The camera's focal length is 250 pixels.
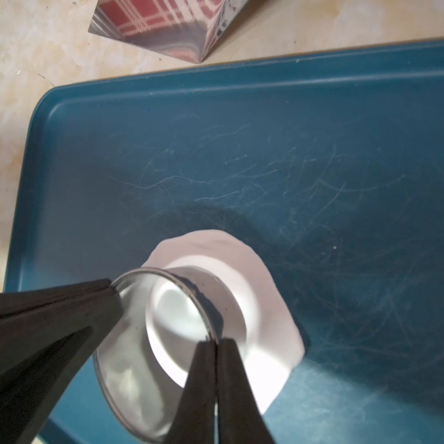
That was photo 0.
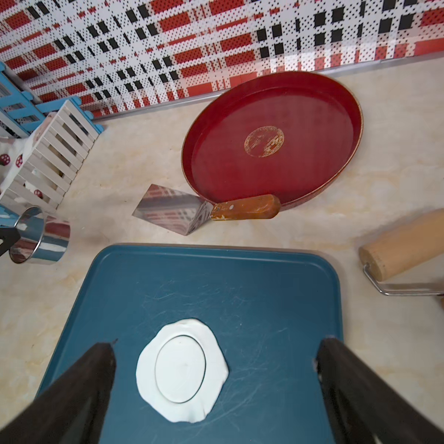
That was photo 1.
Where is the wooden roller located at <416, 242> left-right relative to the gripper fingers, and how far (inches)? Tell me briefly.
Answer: Should be 8.1 in to the right.
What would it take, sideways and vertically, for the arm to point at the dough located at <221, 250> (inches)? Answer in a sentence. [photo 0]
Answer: Adjust 0.2 in to the right and 0.2 in up.
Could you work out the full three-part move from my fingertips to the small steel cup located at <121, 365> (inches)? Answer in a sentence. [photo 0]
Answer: I'd say 1.9 in to the left, 1.3 in down and 0.8 in forward.
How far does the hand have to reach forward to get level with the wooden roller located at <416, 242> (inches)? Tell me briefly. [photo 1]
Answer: About 6.1 in along the axis.
